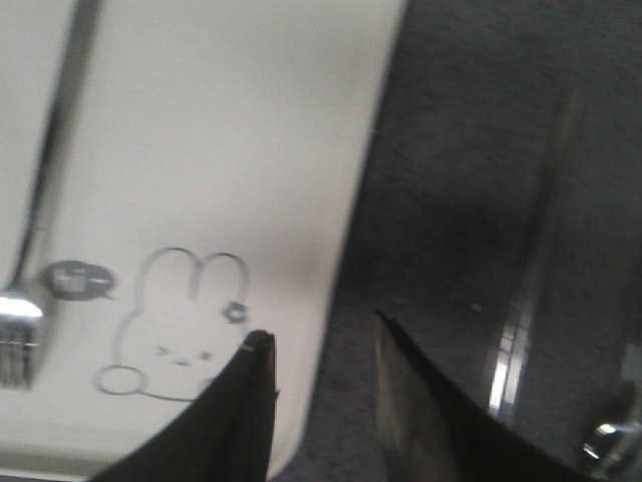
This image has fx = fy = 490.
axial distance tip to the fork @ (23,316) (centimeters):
9.4
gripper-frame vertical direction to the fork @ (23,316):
down
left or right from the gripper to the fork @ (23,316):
left
